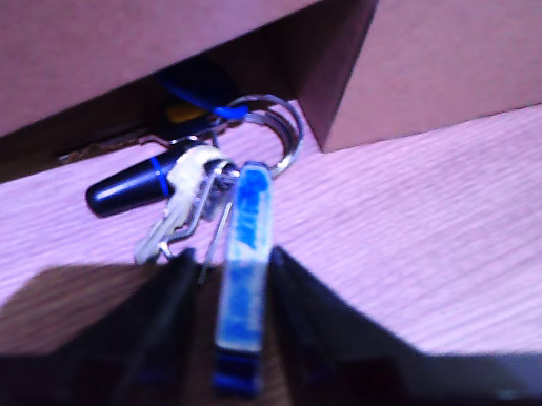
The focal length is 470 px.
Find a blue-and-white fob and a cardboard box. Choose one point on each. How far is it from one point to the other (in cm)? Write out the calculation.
Blue-and-white fob: at (240, 335), depth ≈ 11.6 cm
Cardboard box: at (450, 54), depth ≈ 13.5 cm
Difference across the image ≈ 9.4 cm
Depth difference = 13.5 − 11.6 = 1.9 cm
Total distance = √(difference across the image² + depth difference²) = √(9.4² + 1.9²) = 9.6 cm
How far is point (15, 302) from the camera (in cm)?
13.2
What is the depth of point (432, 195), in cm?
15.6
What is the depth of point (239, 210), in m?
0.133
